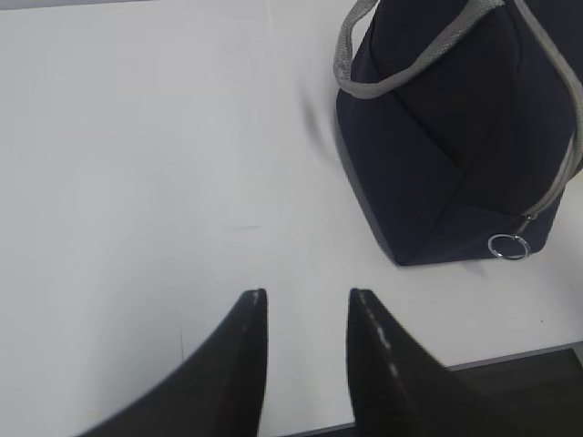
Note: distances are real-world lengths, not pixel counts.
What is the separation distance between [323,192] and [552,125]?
0.802 feet

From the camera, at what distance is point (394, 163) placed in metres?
0.427

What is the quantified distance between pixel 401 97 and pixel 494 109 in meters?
0.098

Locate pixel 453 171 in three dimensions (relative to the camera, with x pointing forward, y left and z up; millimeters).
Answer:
(360, -129, 26)

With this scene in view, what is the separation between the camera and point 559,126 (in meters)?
0.309

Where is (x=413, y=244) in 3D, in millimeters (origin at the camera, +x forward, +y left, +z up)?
(424, -115, -39)

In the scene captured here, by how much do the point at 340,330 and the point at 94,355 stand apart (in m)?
0.218

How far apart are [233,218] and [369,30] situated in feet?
0.779

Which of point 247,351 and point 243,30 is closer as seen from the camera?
point 247,351

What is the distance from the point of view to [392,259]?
447 millimetres

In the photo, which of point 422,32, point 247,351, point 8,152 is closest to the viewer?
point 247,351

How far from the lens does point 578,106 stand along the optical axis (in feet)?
0.984

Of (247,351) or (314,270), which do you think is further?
(314,270)

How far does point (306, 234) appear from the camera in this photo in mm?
471

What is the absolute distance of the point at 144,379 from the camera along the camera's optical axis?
0.383m

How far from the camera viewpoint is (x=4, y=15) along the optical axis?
68.6cm

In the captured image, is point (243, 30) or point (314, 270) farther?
point (243, 30)

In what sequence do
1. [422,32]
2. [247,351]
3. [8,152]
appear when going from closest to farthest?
[247,351] < [422,32] < [8,152]

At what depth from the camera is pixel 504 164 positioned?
33.3cm

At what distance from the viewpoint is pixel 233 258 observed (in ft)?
1.496

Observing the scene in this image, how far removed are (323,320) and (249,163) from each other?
0.696ft

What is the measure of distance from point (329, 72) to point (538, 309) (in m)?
0.390

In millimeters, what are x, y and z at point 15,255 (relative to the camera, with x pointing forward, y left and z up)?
(460, 280, -53)
